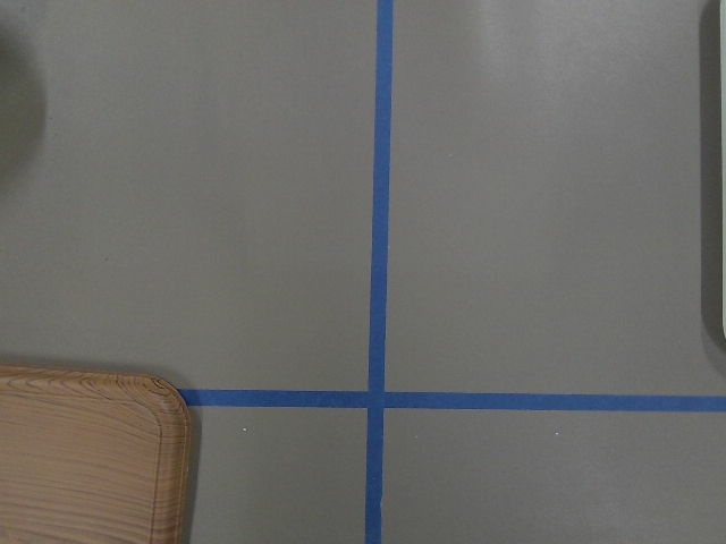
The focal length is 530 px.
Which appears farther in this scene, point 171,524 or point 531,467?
point 531,467

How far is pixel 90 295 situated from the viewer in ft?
1.028

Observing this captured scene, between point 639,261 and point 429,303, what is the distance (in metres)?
0.136

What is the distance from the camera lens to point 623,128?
0.336 meters

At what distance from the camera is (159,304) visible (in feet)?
1.035

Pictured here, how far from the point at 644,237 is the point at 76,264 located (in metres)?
0.350

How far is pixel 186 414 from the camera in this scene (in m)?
0.311

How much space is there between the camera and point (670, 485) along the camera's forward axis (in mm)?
329

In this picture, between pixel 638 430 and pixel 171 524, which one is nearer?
pixel 171 524

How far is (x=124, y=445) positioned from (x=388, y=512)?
6.26 inches

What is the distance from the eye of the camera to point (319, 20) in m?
0.329

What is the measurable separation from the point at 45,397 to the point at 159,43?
21.9cm

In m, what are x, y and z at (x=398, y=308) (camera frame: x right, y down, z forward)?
(0.022, 0.021, 0.324)

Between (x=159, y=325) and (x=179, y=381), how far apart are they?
3.5 centimetres

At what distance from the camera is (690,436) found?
0.331 meters

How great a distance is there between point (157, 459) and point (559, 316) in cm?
25.4

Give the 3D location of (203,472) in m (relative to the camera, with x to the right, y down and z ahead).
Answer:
(-0.095, 0.117, 0.313)

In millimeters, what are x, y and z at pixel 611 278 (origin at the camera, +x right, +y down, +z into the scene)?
(156, 2, 332)

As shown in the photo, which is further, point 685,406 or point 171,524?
point 685,406

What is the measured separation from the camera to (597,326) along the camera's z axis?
331mm

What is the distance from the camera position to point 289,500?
316mm
